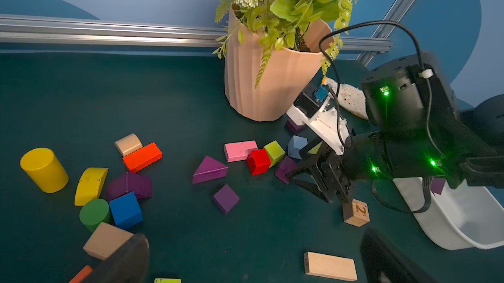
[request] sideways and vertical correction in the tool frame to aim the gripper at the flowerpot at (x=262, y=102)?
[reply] Right: 2 centimetres, down: 8 centimetres.
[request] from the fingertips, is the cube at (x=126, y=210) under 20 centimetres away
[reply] No.
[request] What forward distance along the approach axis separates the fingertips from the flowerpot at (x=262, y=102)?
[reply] Roughly 31 centimetres.
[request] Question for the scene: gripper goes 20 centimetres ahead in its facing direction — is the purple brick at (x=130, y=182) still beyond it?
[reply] No.
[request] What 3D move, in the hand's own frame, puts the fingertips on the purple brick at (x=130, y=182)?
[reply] Left: 16 centimetres, down: 12 centimetres, forward: 16 centimetres.
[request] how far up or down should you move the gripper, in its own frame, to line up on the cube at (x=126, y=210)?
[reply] Down: 13 centimetres.
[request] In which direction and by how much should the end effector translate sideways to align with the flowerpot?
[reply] Right: 2 centimetres.
